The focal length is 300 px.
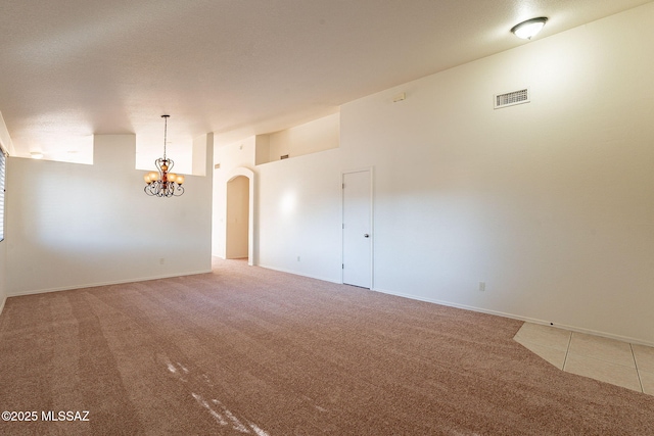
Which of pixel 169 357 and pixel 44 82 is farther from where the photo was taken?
pixel 44 82

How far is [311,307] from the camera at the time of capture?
14.6ft

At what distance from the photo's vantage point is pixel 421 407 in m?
2.11

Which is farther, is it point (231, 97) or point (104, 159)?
point (104, 159)

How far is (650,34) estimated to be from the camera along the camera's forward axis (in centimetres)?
314

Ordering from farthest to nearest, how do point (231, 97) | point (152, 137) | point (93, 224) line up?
point (152, 137) > point (93, 224) > point (231, 97)

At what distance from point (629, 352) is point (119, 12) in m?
5.69

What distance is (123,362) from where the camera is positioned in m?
2.73

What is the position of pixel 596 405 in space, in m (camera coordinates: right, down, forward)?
(1.92, 1.34, 2.16)

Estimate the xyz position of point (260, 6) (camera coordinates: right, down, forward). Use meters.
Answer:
(-0.60, -1.90, 2.72)

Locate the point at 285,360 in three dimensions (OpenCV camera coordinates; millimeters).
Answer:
(-381, 1316, 2783)

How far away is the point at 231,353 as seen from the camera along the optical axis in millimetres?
2928

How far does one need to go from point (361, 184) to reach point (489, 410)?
414 cm

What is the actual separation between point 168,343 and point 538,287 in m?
4.36

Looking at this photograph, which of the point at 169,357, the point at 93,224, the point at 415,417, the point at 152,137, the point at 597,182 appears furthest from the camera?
the point at 152,137

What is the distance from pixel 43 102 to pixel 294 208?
4549 mm

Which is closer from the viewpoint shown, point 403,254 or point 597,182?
point 597,182

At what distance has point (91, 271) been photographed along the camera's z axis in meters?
5.81

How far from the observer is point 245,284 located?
6008 millimetres

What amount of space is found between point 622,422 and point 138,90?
19.6 feet

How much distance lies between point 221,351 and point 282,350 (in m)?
0.60

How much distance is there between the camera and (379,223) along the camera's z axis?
539cm

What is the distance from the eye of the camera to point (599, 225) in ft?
11.1
